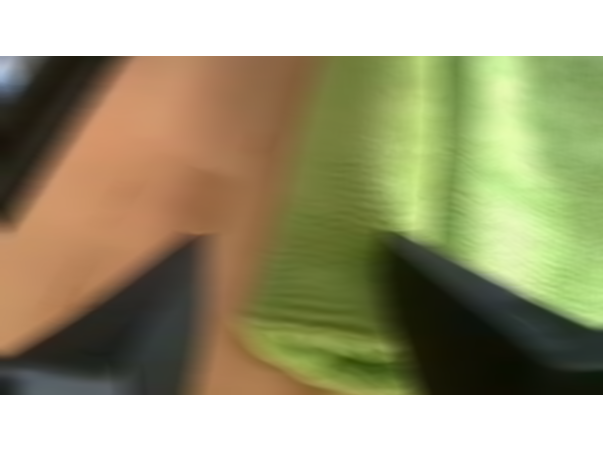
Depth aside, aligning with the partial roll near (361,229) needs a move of 1.5 centimeters to the right and 0.2 centimeters up.
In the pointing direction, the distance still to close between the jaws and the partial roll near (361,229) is 0.7 centimeters.
